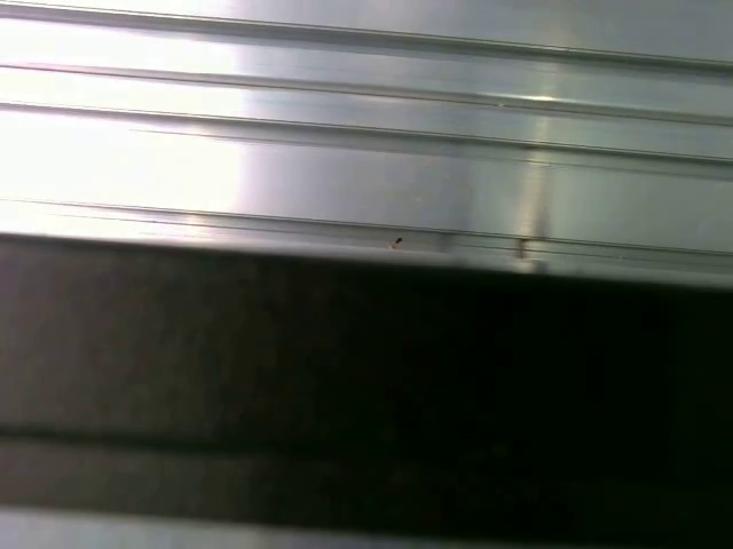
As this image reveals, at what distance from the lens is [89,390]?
17.2 cm

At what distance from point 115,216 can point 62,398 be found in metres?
0.079

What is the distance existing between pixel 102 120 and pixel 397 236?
0.455ft

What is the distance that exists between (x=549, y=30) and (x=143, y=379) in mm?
216

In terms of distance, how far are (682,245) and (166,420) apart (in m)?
0.233

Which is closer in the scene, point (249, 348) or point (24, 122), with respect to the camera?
point (249, 348)

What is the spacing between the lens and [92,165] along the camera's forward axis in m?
0.198

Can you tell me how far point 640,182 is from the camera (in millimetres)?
201

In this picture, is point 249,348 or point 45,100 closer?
point 249,348

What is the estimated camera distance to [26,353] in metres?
0.171

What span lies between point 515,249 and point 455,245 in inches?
1.08

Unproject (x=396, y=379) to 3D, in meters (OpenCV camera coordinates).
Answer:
(0.012, 0.038, 0.173)

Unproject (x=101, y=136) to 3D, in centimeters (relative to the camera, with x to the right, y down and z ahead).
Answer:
(-11.6, -6.3, 19.7)

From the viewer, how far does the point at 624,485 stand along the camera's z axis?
17.8cm

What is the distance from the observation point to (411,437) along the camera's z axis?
0.174 meters

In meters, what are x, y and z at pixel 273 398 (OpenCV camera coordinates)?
(-0.035, 0.045, 0.173)

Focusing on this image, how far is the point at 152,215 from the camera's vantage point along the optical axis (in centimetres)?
20.1

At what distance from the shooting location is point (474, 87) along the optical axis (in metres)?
0.194

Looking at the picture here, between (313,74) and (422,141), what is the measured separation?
0.054 m

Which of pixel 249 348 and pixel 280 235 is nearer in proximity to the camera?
pixel 249 348

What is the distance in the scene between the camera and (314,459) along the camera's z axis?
173 millimetres
